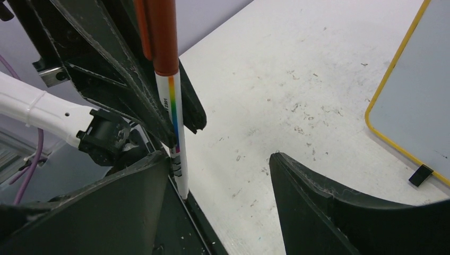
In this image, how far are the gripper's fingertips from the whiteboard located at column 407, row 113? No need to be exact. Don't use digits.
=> twenty-nine centimetres
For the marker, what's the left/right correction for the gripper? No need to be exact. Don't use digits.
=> two centimetres left
